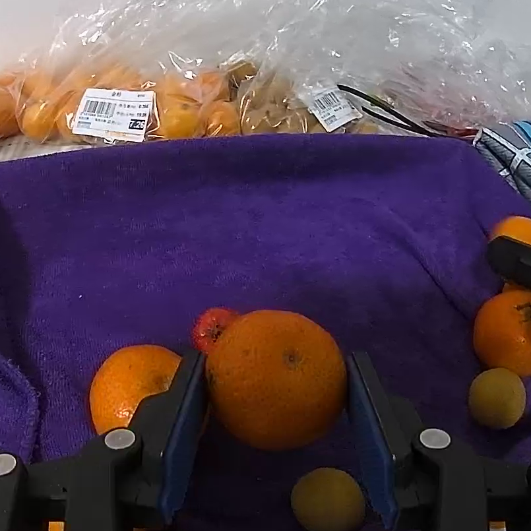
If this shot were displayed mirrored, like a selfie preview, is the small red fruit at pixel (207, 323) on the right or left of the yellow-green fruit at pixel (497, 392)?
right
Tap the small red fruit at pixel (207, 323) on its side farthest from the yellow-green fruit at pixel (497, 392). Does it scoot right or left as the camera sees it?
right
